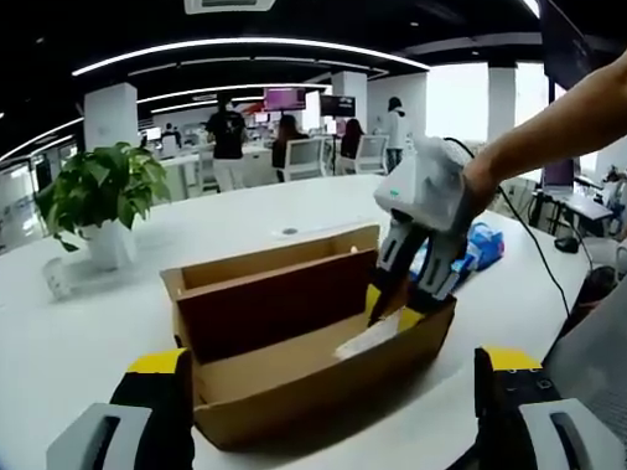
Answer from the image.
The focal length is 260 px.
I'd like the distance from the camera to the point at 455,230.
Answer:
22.1 centimetres.
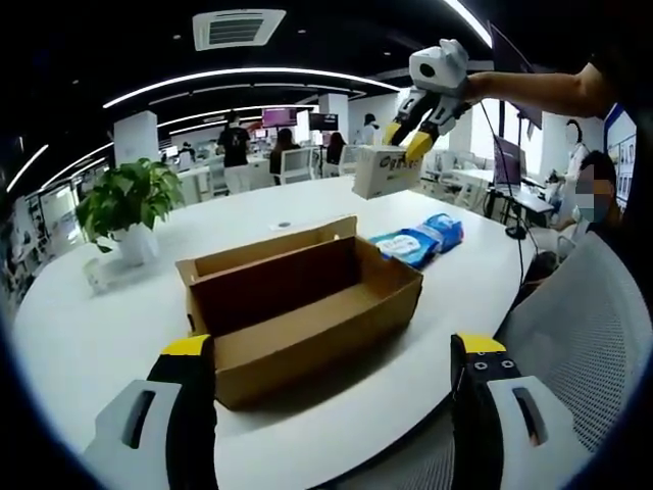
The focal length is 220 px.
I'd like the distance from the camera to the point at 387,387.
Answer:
21.4 centimetres.
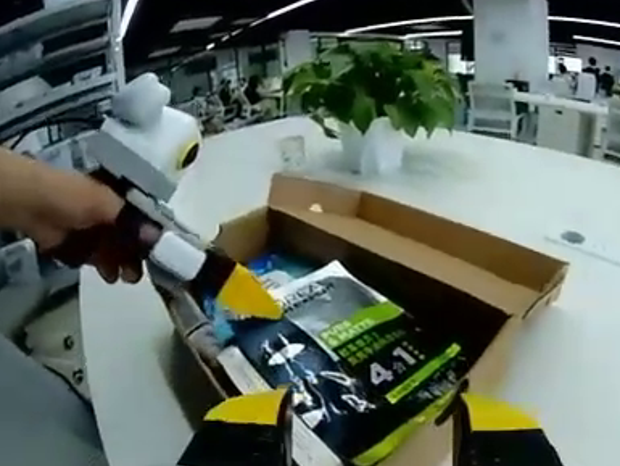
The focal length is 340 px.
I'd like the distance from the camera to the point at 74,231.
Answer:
20.9 centimetres.
